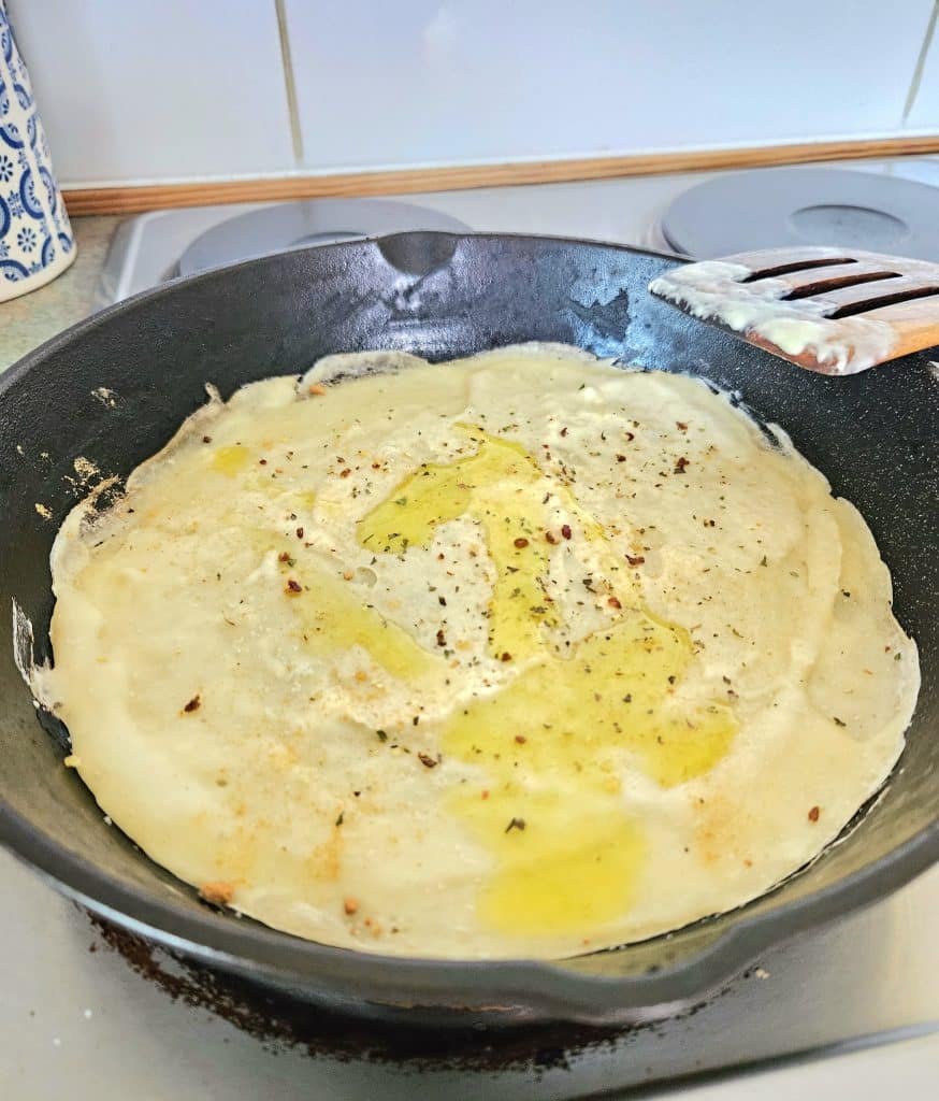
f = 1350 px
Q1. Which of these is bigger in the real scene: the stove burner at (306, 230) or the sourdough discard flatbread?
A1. sourdough discard flatbread

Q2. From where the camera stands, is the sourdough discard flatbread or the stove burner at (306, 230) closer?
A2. sourdough discard flatbread

